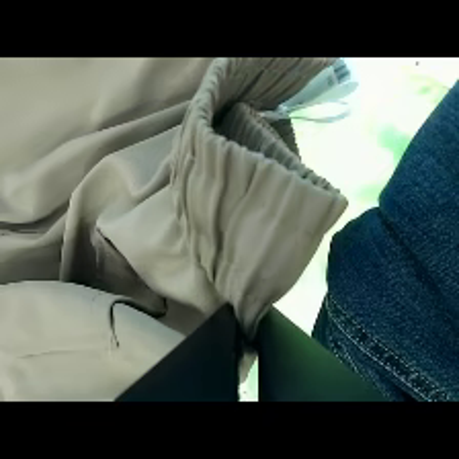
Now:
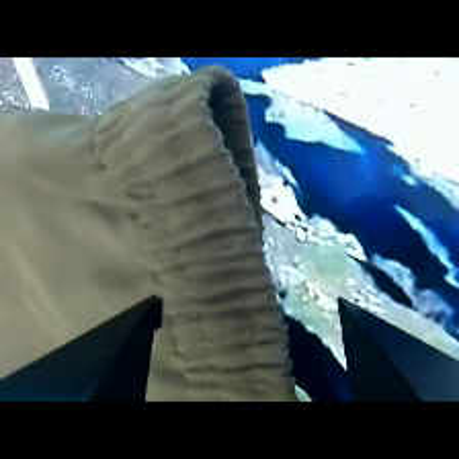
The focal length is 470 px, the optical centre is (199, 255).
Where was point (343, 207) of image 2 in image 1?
out of view
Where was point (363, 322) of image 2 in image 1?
on the gripper
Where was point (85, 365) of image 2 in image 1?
on the gripper
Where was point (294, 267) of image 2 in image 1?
out of view
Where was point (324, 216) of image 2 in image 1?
out of view
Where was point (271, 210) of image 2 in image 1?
out of view
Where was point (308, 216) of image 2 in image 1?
out of view
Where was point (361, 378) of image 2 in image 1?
on the gripper
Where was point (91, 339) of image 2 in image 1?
on the gripper
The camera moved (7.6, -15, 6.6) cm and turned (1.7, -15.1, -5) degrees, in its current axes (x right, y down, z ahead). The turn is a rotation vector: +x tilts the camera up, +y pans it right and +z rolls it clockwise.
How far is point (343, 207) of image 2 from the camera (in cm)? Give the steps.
Same point in image 1: out of view, so can't triangulate
Estimated depth: about 17.3 cm
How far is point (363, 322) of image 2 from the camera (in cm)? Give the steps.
Same point in image 1: it moves with the camera, so can't triangulate
Estimated depth: about 14.2 cm
